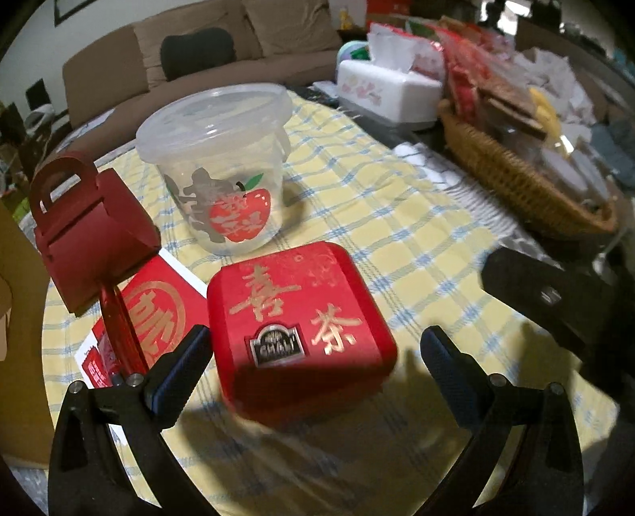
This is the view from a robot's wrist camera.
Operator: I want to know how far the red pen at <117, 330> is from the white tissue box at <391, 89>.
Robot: 0.422m
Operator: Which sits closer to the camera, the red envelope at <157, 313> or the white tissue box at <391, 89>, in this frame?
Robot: the red envelope
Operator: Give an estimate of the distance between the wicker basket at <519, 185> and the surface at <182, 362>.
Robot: 0.295m
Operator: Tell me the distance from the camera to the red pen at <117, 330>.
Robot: 0.140m
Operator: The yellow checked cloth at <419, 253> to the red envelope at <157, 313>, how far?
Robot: 0.219m
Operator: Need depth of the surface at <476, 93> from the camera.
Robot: 0.225m
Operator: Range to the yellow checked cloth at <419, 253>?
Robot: 0.196m
